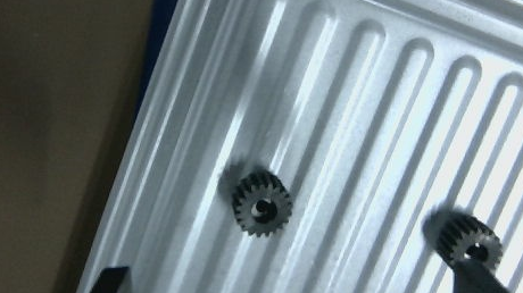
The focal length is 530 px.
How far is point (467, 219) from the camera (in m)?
0.207
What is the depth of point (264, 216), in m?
0.197
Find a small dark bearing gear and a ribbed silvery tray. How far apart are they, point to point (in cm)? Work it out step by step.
Small dark bearing gear: pixel (262, 199), depth ≈ 19.8 cm
Ribbed silvery tray: pixel (337, 60), depth ≈ 19.6 cm
Difference across the image ≈ 5.9 cm
Depth difference = 19.8 - 19.6 = 0.2 cm
Straight-line distance = √(difference across the image² + depth difference²) = √(5.9² + 0.2²) = 5.9 cm
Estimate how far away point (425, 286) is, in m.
0.215
